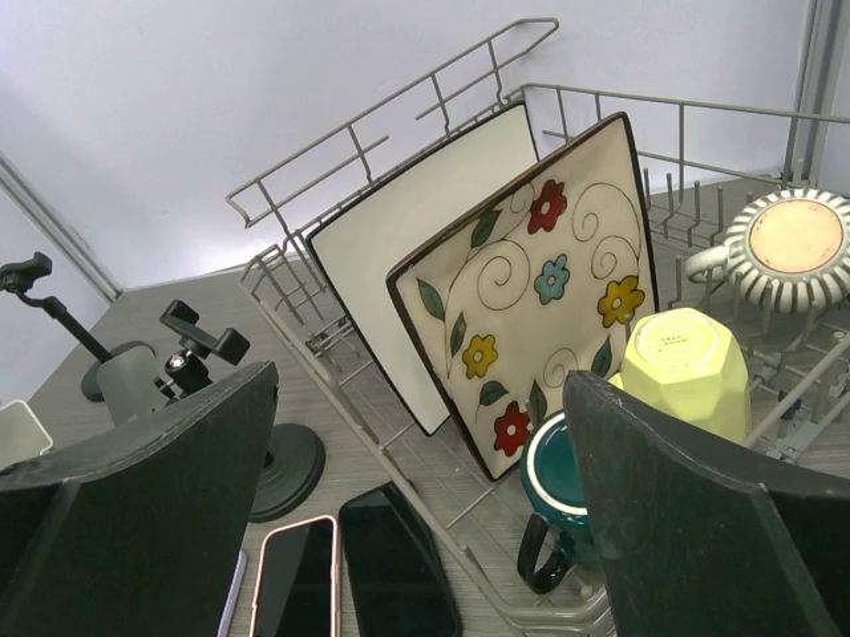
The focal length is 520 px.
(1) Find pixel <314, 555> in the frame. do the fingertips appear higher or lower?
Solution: higher
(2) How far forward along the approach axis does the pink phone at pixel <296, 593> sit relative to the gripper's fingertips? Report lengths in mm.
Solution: 17 mm
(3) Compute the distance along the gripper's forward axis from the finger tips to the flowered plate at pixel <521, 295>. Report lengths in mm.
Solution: 167 mm
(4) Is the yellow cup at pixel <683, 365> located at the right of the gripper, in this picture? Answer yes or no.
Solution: yes
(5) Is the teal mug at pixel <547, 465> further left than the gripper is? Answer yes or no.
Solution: no
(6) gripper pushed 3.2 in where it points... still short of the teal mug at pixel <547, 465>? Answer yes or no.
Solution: no
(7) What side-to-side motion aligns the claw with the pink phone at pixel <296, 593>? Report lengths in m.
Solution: left 0.106 m
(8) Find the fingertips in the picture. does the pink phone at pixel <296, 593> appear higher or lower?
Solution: lower
